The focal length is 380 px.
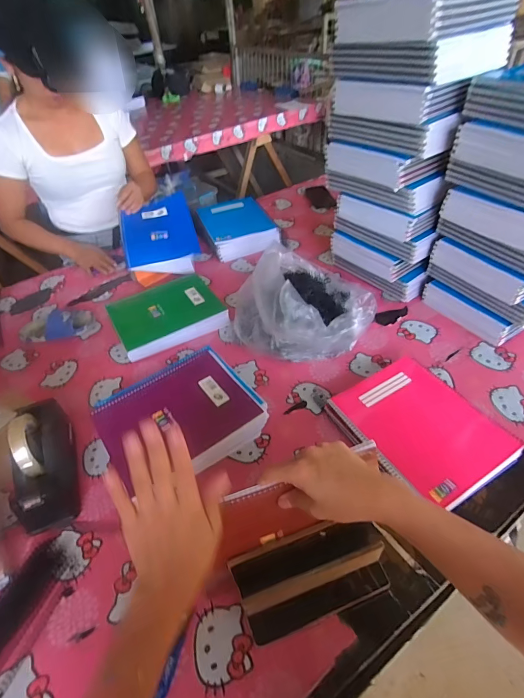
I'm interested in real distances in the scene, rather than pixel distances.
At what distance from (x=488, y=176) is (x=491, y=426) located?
1.485ft

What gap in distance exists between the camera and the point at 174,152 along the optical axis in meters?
2.207

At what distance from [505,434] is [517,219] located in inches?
15.18

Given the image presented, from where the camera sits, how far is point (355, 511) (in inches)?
14.88

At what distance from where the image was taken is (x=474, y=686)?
3.675 ft

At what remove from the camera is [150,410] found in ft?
2.272

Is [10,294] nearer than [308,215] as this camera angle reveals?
Yes

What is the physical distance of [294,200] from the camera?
145.0 cm

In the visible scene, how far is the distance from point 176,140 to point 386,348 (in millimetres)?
1968

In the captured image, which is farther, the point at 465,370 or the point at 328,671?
the point at 465,370

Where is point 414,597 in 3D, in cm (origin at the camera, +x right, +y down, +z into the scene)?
(21.1, 34.3, 52.2)

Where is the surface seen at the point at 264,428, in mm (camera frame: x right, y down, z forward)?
(4, 153, 728)

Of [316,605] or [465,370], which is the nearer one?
[316,605]

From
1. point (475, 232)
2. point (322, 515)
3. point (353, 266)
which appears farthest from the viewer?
point (353, 266)

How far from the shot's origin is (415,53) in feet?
2.105

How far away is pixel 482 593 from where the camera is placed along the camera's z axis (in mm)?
349

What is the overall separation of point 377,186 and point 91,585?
91.5 centimetres

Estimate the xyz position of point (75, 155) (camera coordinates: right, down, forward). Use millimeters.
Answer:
(-562, -584, 1141)

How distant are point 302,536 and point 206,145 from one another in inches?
93.02

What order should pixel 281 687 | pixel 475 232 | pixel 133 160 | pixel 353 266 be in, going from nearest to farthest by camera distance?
1. pixel 281 687
2. pixel 475 232
3. pixel 353 266
4. pixel 133 160

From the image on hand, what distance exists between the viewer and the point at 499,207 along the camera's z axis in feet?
2.299

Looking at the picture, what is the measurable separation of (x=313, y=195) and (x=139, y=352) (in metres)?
1.005

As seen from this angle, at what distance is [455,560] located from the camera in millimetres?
351
